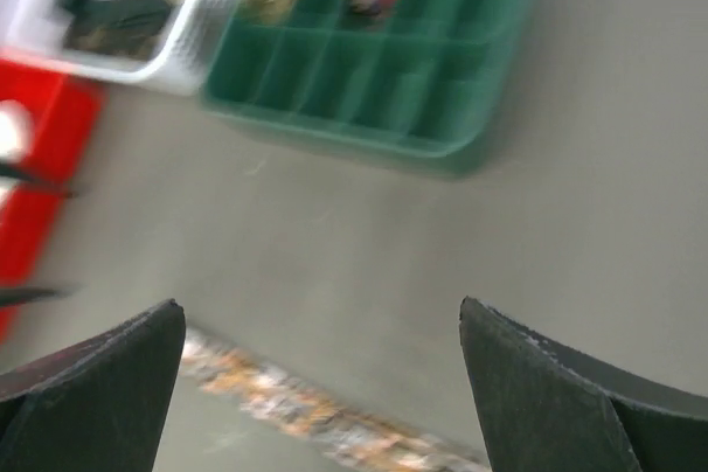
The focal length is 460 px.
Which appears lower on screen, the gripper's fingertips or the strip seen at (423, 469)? The strip seen at (423, 469).
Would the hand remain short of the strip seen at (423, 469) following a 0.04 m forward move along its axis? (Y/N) N.
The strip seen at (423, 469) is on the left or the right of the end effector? Right.
